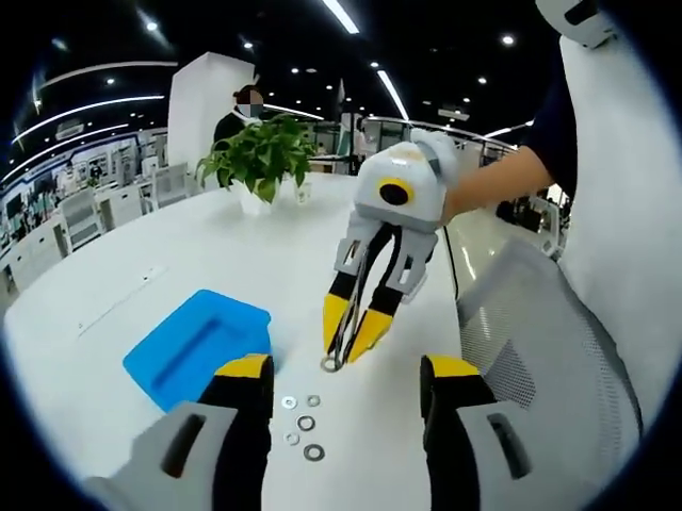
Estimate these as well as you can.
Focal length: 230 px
Is the spot at pixel (311, 116) nearer the camera than the spot at pixel (164, 356) is?
No

Is the spot at pixel (193, 322) nearer the camera than the spot at pixel (307, 396) is?
No

Is the spot at pixel (378, 201) nearer the camera than the spot at pixel (271, 286) is?
Yes

the depth at the spot at pixel (218, 84) in cm?
I'd estimate 213.5 centimeters.

Can you measure the spot at pixel (311, 116) to the spot at pixel (164, 356) in cm?
Straight line: 565.6 centimeters.

